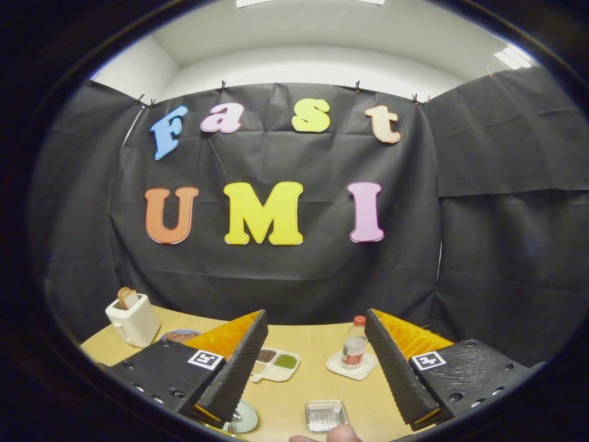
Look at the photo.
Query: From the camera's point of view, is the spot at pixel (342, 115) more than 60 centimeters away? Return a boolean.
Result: true
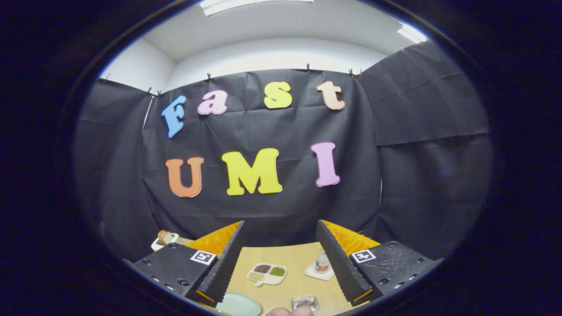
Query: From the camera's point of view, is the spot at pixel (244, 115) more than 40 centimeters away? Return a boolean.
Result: true
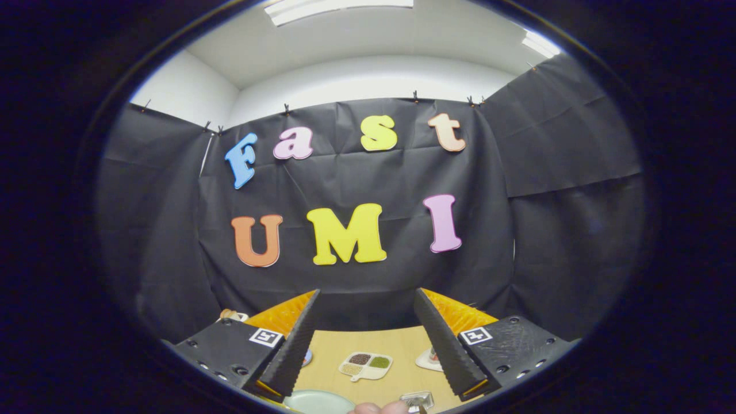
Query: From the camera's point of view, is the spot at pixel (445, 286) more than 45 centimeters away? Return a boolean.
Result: true
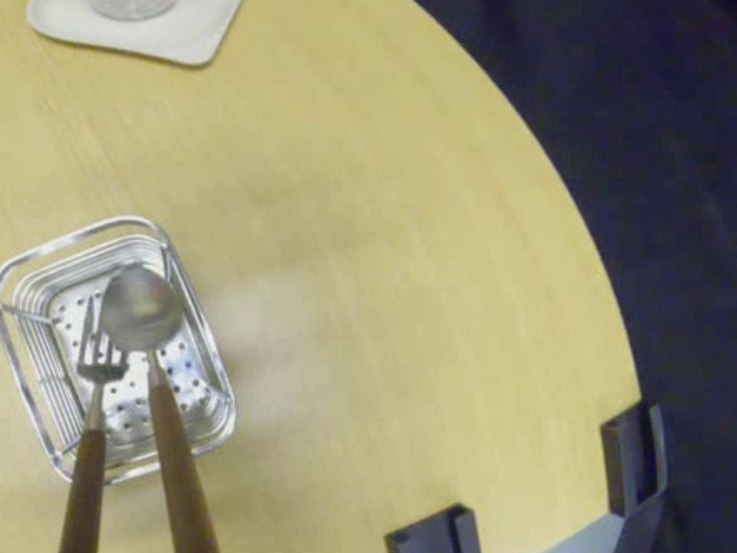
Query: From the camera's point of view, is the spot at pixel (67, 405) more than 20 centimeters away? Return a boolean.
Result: true
